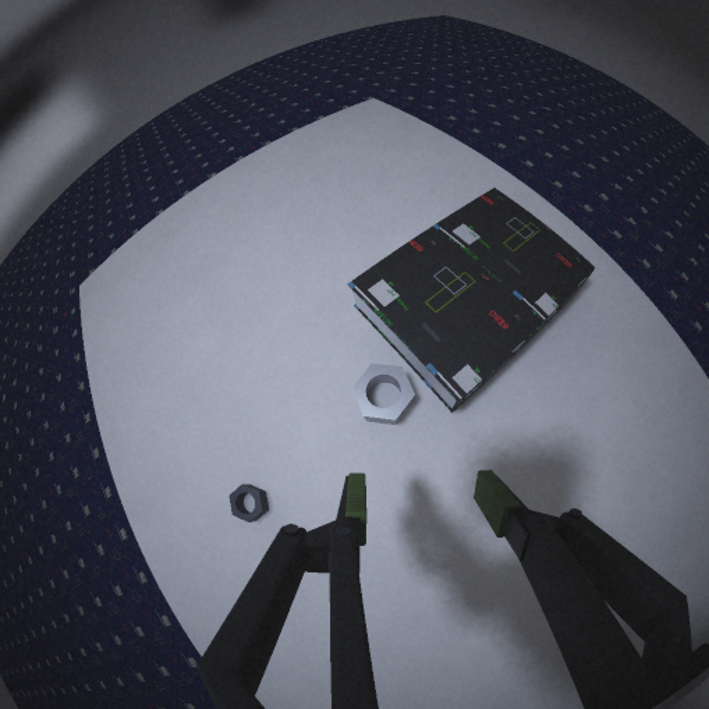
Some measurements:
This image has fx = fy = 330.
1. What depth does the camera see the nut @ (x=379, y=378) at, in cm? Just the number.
24.0
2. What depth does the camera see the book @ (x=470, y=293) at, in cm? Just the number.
23.2
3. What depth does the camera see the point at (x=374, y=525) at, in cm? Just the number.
21.3
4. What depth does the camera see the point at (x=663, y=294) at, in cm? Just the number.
113.7
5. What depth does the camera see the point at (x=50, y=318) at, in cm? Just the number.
174.5
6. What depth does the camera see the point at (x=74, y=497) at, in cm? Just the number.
120.3
